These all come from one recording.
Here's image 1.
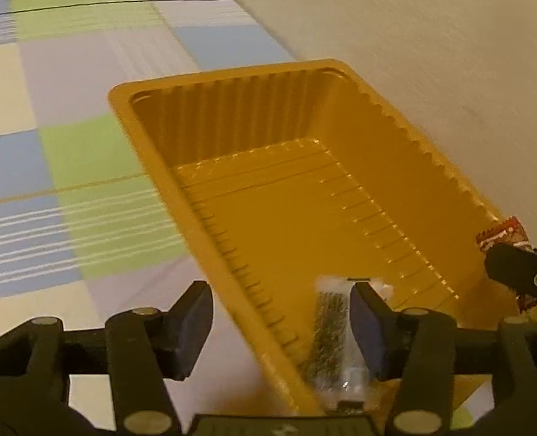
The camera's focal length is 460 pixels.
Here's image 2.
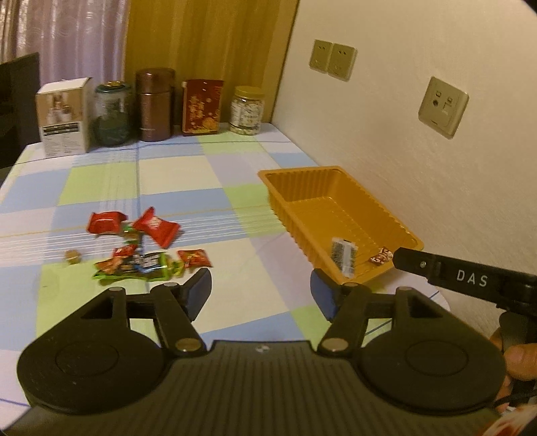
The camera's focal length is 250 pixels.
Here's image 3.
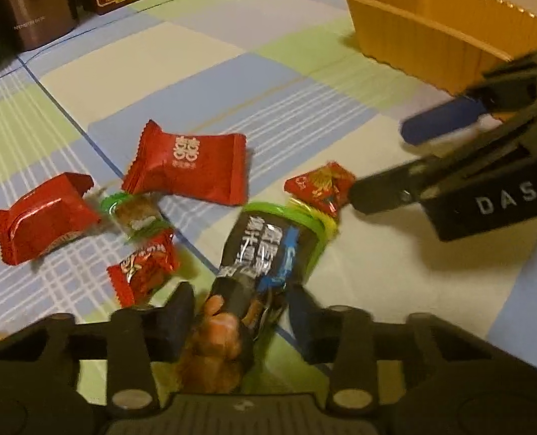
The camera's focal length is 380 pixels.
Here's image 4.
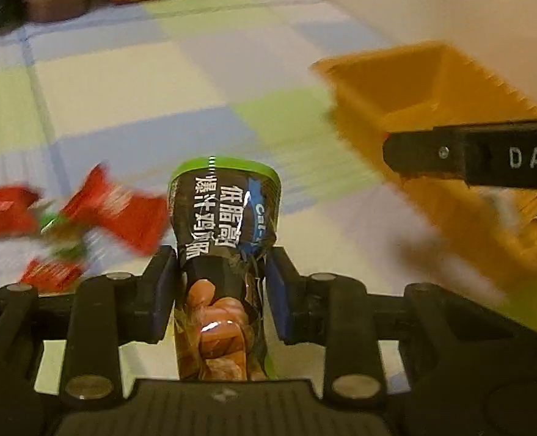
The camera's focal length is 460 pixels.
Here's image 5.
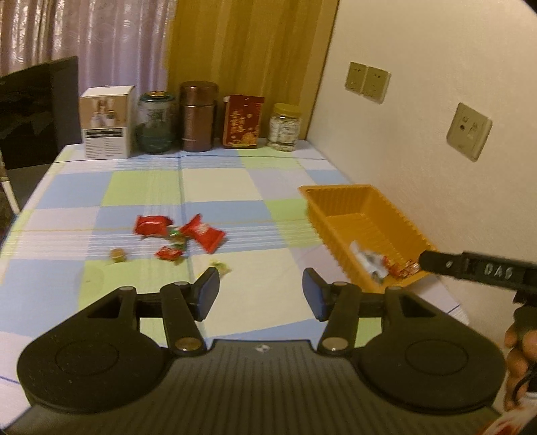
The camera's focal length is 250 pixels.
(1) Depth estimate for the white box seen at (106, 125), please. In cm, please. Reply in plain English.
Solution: Estimated at 52.5 cm.
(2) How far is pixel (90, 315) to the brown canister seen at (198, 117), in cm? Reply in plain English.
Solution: Roughly 64.9 cm in a straight line.
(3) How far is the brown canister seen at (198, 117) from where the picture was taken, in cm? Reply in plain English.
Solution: Looks like 63.5 cm.
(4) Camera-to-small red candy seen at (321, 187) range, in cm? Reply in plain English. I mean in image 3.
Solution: Estimated at 19.8 cm.
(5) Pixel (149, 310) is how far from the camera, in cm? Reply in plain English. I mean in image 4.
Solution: I'd say 10.2 cm.
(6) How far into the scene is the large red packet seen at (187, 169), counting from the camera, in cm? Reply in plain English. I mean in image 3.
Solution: Somewhere near 20.0 cm.
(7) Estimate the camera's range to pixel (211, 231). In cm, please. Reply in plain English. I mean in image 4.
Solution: I'd estimate 15.4 cm.
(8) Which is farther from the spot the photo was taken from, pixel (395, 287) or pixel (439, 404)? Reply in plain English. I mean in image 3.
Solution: It would be pixel (395, 287).
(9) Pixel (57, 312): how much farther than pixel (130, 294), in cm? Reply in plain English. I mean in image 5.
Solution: 15.8 cm farther.
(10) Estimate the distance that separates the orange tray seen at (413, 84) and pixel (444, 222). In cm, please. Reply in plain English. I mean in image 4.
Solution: approx 19.4 cm
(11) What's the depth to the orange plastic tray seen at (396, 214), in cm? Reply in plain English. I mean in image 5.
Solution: I'd estimate 48.4 cm.
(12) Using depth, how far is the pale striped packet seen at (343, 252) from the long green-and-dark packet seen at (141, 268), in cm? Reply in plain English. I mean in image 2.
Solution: I'd say 30.7 cm.
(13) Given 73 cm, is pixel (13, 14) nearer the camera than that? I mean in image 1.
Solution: Yes
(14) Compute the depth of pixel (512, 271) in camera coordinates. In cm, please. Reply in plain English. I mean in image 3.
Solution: Somewhere near 17.8 cm.
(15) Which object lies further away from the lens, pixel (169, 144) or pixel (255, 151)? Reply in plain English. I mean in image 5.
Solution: The farther one is pixel (255, 151).
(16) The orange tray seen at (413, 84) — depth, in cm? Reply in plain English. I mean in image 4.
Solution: It's 46.2 cm away.
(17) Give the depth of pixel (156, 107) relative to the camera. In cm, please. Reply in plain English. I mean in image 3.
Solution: Depth: 27.9 cm.
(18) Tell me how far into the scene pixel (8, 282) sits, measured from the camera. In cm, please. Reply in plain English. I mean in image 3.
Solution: Around 17.5 cm.
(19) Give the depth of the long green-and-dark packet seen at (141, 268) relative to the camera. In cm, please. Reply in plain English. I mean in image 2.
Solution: Its depth is about 31.0 cm.
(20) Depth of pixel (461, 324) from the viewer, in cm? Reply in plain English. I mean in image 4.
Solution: Maybe 8.7 cm.
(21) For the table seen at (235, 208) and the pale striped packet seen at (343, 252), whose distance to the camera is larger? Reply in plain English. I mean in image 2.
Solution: It would be the table.
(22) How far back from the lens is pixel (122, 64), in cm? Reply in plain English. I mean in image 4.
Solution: Around 45.7 cm.
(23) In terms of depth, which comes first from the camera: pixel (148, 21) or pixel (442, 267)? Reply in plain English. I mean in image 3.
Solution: Pixel (442, 267) is closer.
